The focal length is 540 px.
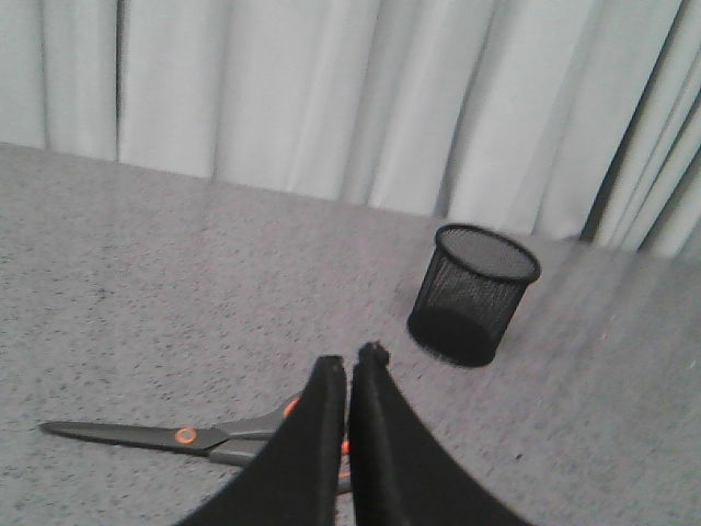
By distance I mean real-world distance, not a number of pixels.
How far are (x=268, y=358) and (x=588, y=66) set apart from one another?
554mm

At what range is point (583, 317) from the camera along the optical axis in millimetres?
593

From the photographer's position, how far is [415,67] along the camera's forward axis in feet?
2.037

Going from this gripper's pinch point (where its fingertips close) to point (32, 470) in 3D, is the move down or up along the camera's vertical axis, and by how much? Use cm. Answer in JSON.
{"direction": "down", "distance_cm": 8.8}

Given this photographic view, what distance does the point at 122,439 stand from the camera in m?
0.311

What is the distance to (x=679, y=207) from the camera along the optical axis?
822 mm

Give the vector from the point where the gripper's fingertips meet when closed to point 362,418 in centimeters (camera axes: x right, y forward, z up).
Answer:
(0.2, -2.4, 0.3)

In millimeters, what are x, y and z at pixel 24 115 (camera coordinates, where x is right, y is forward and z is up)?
(-347, 579, 133)

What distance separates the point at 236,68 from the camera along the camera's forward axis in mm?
616

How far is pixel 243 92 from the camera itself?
0.632 metres

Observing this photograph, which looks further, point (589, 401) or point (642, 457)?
point (589, 401)

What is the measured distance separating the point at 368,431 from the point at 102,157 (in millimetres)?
612

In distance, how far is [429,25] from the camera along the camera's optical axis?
598 millimetres

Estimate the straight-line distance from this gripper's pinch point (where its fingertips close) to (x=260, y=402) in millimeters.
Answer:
270

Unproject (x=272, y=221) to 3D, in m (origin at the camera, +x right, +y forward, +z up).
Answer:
(-0.087, 0.593, 0.021)

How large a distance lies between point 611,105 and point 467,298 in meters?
0.444

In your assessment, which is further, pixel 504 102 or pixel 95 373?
pixel 504 102

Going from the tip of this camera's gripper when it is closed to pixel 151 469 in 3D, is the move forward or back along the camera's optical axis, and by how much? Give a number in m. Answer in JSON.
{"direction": "forward", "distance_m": 0.190}

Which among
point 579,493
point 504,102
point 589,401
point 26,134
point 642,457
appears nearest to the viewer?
point 579,493

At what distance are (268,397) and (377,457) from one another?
313mm

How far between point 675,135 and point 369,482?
81.5cm

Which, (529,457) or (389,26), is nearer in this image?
(529,457)

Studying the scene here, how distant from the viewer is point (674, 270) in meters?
0.773

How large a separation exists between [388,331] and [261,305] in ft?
0.371

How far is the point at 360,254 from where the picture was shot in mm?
581

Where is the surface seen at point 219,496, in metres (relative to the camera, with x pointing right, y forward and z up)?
(-0.016, 0.066, -0.031)

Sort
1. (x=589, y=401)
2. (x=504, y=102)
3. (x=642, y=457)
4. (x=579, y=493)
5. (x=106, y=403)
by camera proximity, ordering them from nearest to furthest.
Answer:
(x=106, y=403) < (x=579, y=493) < (x=642, y=457) < (x=589, y=401) < (x=504, y=102)
